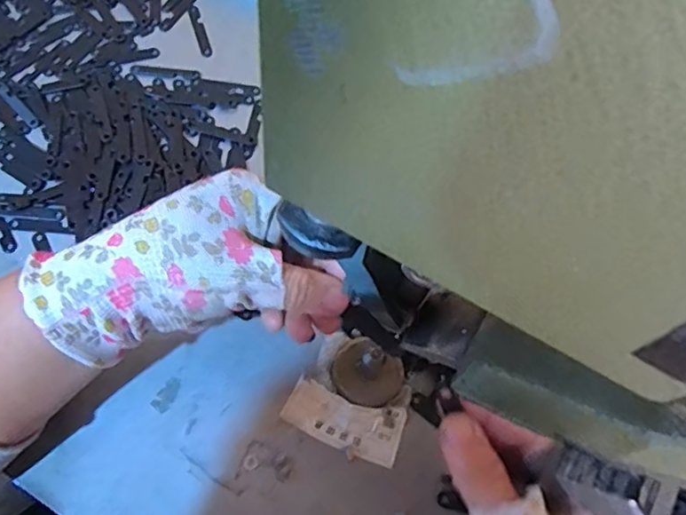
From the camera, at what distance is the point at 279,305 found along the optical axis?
0.263m

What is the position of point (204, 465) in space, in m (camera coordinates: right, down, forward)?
(-0.078, 0.117, 0.320)

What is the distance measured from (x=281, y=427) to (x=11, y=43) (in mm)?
353

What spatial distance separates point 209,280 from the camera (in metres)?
0.247

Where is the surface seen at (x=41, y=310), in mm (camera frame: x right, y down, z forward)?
(-131, 23, 244)

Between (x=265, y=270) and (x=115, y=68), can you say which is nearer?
(x=265, y=270)

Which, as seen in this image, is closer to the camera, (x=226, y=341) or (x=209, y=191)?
(x=209, y=191)

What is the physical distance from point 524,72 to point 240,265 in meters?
0.194

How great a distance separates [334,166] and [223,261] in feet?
0.481

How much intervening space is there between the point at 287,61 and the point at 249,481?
0.909 feet

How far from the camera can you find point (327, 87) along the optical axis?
9.4 cm

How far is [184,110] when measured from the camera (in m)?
0.414

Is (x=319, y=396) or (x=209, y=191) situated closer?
(x=209, y=191)

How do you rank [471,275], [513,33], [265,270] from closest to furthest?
1. [513,33]
2. [471,275]
3. [265,270]

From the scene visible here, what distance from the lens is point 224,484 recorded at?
31.6 centimetres

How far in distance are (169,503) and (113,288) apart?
0.137 meters

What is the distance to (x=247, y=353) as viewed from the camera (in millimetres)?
348

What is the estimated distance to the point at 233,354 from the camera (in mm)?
347

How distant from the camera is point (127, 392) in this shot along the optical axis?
33.1 centimetres

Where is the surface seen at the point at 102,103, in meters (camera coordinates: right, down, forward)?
(-0.173, -0.111, 0.406)

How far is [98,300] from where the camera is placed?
0.811 ft

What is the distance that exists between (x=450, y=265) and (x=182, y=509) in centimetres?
25.9

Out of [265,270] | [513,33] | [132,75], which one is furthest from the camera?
[132,75]
